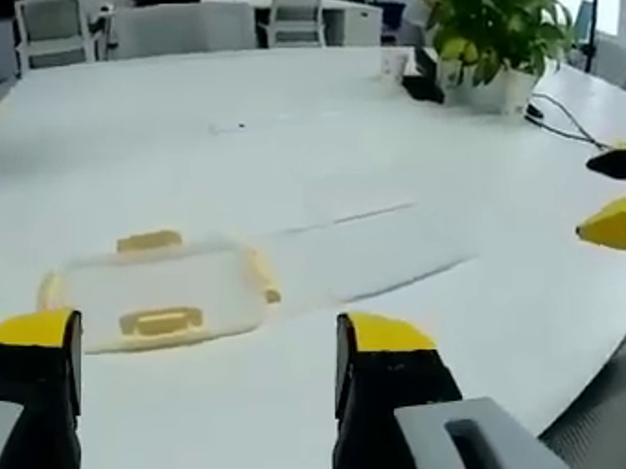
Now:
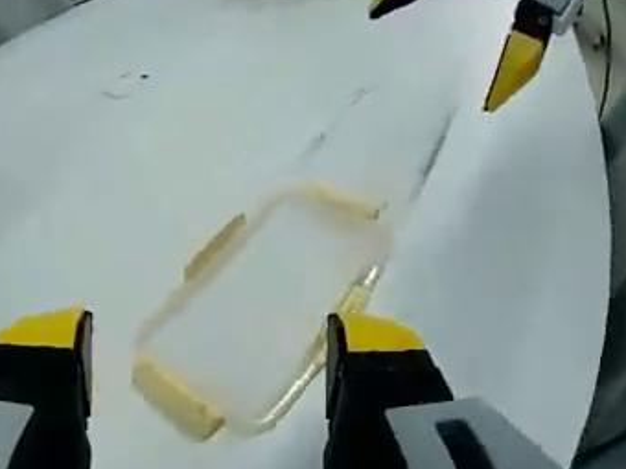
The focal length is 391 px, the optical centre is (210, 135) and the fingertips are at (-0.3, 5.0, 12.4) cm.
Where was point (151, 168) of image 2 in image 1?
[185, 186]
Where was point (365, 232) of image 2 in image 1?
[257, 304]
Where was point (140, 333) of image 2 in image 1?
[68, 264]
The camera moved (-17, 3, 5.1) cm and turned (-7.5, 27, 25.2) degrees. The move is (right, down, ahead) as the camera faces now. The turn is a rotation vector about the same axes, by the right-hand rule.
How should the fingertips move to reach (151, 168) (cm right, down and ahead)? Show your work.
In image 1: (185, 186)
Lens distortion: small
Without the rotation = (185, 186) rotated by (7.5, -27, -25.2) degrees = (4, 189)
Disparity in x = 4 - 151 = -147 px
Pixels from centre = 4 - 210 = -206 px
Depth = (focal length * move right - pixels from centre * move ahead) / disparity = (391 * (-17) - (-206) * 5.1) / (-147) = (-6647 - (-1050.6)) / (-147) = -5596.4 / (-147) = 38.1 cm
Right of the camera = (x - centre x) * depth / focal length = (151 - 210) * 38.1 / 391 = -5.7 cm
Down from the camera = (y - centre y) * depth / focal length = (168 - 135) * 38.1 / 391 = 3.2 cm
From the fingertips = (right, down, depth) - fingertips = (-5.7, 3.2, 38.1) - (-0.3, 5.0, 12.4) = (-5.4, -1.8, 25.7) cm
Between the fingers? no
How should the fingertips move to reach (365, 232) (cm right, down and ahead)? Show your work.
In image 1: (257, 304)
Lens distortion: noticeable, but triangulation still works here
Without the rotation = (257, 304) rotated by (7.5, -27, -25.2) degrees = (132, 254)
Disparity in x = 132 - 365 = -233 px
Pixels from centre = 132 - 210 = -78 px
Depth = (focal length * move right - pixels from centre * move ahead) / disparity = (391 * (-17) - (-78) * 5.1) / (-233) = (-6647 - (-397.8)) / (-233) = -6249.2 / (-233) = 26.8 cm
Right of the camera: about 11.6 cm
Down from the camera: about 7.2 cm
From the fingertips = (right, down, depth) - fingertips = (11.6, 7.2, 26.8) - (-0.3, 5.0, 12.4) = (11.9, 2.2, 14.4) cm
Between the fingers? no
